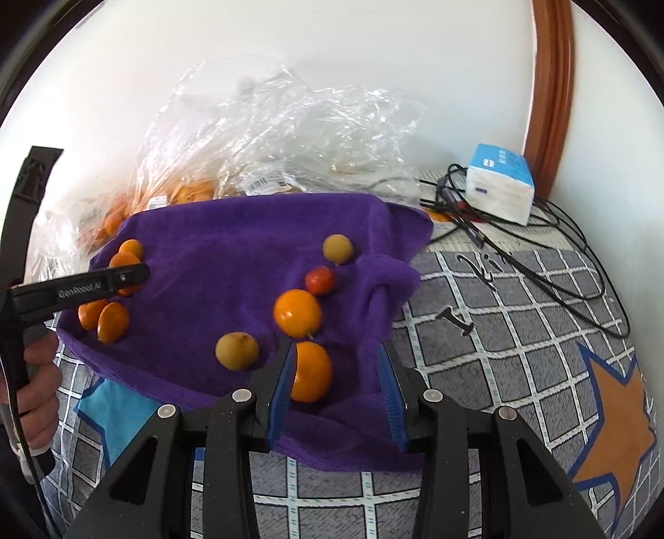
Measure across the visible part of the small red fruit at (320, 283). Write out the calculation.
Actual size ≈ 2.0 cm
Edges: (314, 269), (326, 294)
Size in the image = √((326 - 314)² + (294 - 269)²) = 28 px
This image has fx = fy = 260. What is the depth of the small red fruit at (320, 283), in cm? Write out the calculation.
Depth = focal length · actual size / size in the image = 260 · 2.0 / 28 = 18.6 cm
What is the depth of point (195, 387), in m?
0.148
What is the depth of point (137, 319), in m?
0.189
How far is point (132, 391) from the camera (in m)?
0.146
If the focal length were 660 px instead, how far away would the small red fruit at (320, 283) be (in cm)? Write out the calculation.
Depth = focal length · actual size / size in the image = 660 · 2.0 / 28 = 47.1 cm
